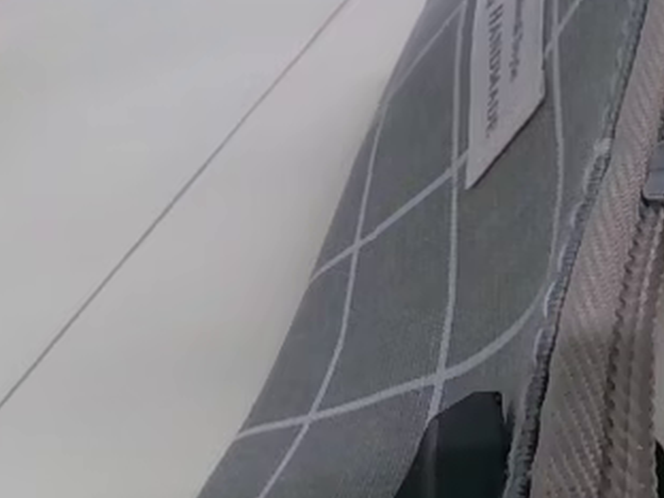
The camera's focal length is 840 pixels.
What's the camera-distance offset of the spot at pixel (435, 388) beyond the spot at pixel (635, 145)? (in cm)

3.8 cm

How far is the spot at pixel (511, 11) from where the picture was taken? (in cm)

15.2 cm

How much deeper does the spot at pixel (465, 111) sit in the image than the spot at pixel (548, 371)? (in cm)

8.6 cm

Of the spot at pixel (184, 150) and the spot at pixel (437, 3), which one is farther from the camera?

the spot at pixel (184, 150)

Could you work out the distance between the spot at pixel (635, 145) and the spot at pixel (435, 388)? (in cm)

5.1 cm

